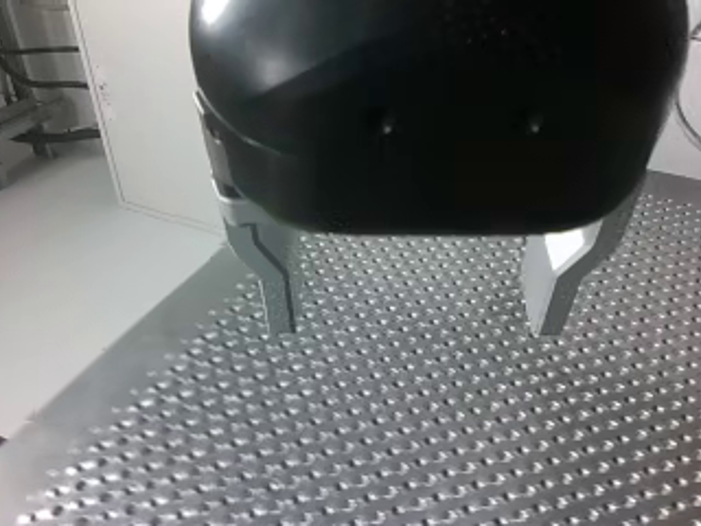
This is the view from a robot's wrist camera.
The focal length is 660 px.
the spot at pixel 391,248 camera distance ... 2.1 feet
proximity winner the spot at pixel 544,402 vs the spot at pixel 145,152 ... The spot at pixel 544,402
the spot at pixel 147,183-to-spot at pixel 18,169 depth gap ... 0.9 feet
measured depth of the spot at pixel 82,307 ... 5.4 feet
direct distance the spot at pixel 261,382–the spot at pixel 18,169 ... 6.5 feet
the spot at pixel 261,382 z distance from camera ... 1.7 feet
